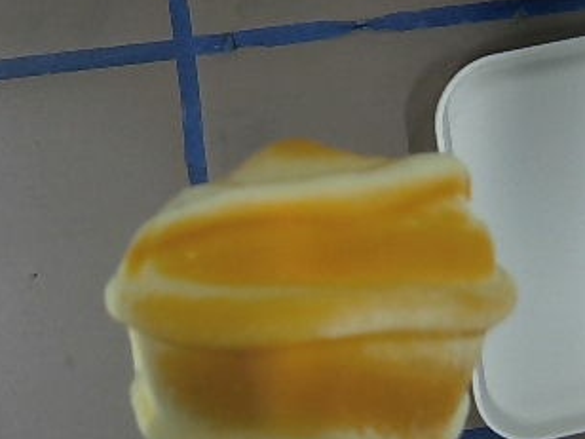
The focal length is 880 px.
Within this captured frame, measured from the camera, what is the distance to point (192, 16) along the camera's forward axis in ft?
1.455

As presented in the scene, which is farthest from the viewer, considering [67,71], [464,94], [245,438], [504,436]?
[504,436]

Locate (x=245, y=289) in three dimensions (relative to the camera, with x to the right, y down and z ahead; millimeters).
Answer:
(-8, 12, 144)

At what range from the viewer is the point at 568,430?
518mm

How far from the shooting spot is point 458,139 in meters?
0.475

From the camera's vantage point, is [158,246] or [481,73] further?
[481,73]

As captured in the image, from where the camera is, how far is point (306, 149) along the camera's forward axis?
0.567 feet

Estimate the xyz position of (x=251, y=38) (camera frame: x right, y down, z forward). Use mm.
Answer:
(-21, -93, 450)

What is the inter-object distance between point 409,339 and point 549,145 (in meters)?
0.363

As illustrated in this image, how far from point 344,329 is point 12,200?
13.70 inches

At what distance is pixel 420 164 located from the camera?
6.13 inches

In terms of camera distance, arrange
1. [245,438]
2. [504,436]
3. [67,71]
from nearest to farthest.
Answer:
[245,438]
[67,71]
[504,436]

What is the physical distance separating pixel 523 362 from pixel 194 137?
0.226 metres

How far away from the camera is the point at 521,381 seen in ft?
1.681

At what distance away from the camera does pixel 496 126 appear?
0.476 m

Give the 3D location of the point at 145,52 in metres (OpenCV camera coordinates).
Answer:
(-0.075, -0.086, 0.444)

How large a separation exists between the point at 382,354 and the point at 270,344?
18mm

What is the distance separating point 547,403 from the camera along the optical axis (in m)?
0.518

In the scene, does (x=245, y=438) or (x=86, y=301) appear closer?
(x=245, y=438)

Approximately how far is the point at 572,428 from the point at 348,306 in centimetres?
41.9

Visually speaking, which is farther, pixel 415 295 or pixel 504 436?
pixel 504 436

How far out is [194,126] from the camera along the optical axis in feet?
1.496

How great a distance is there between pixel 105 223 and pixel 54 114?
2.47 inches
